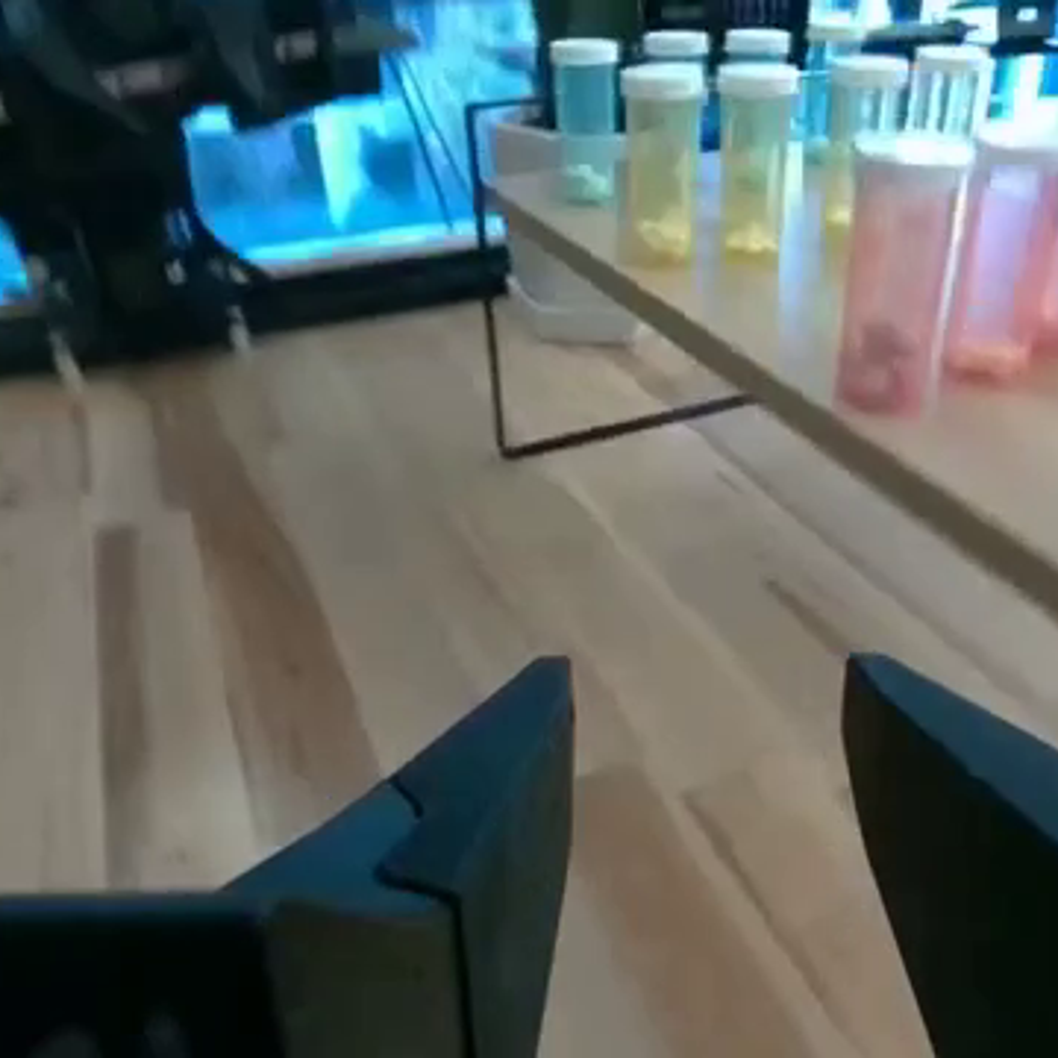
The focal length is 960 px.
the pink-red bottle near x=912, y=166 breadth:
0.023 m.
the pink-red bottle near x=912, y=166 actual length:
0.063 m.
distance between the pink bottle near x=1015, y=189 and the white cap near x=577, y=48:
0.215 m.
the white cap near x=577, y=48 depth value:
0.371 m.
